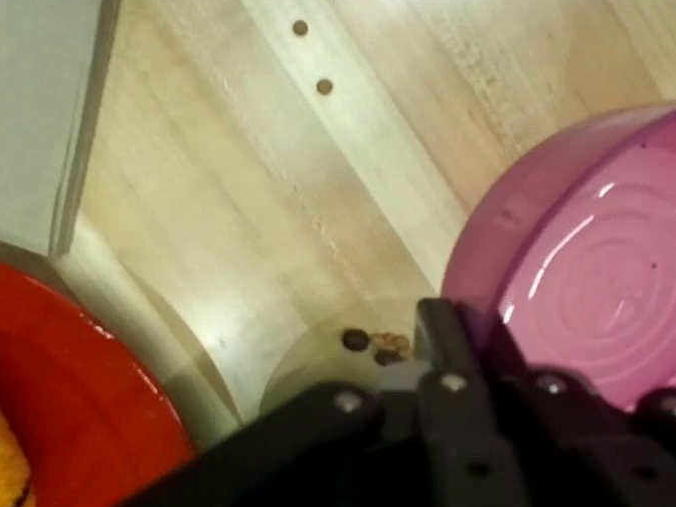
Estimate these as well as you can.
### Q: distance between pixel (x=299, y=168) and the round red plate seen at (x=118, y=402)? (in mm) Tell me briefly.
Roughly 123 mm in a straight line.

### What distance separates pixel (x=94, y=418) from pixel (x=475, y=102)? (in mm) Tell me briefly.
211 mm or so.

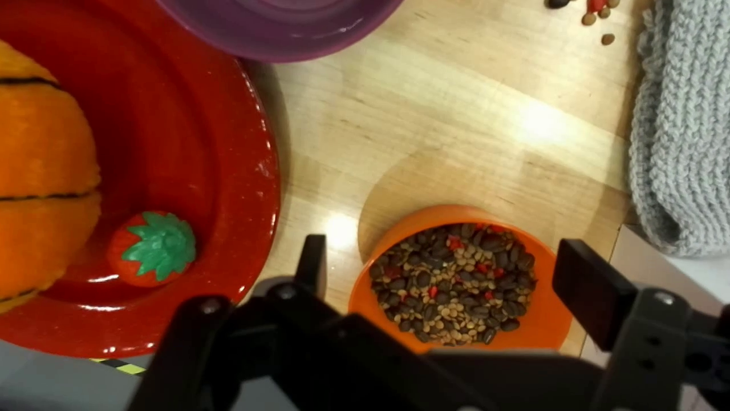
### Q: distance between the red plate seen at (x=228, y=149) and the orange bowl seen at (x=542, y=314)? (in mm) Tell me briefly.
Roughly 201 mm in a straight line.

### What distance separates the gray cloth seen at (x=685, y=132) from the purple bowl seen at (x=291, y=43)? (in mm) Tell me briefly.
198 mm or so.

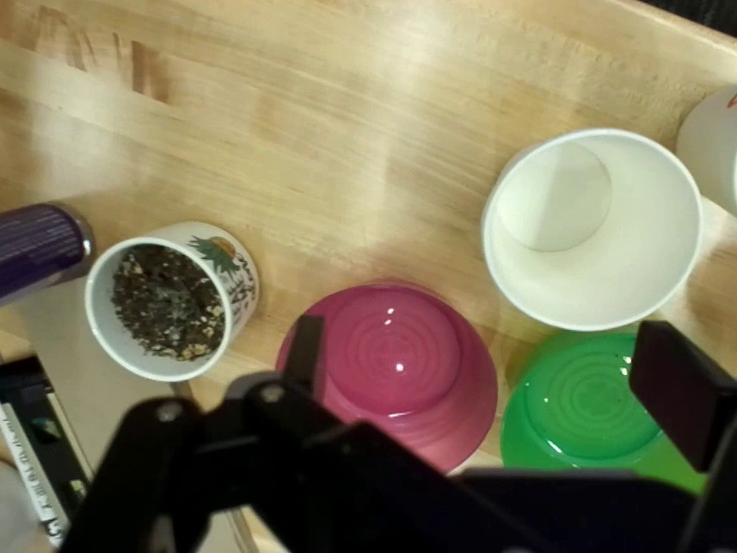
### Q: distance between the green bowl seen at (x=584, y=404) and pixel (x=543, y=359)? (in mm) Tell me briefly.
Roughly 40 mm in a straight line.

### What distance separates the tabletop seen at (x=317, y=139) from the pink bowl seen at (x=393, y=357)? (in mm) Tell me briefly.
135 mm or so.

